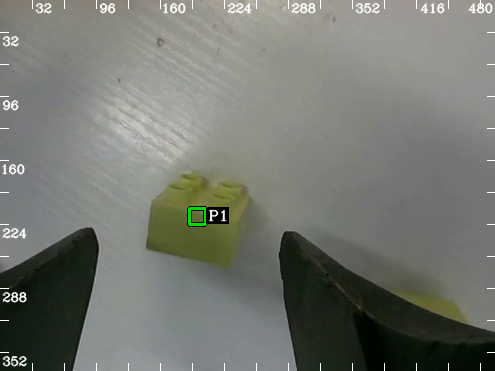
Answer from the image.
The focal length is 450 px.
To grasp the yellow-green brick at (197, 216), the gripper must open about 33 mm.
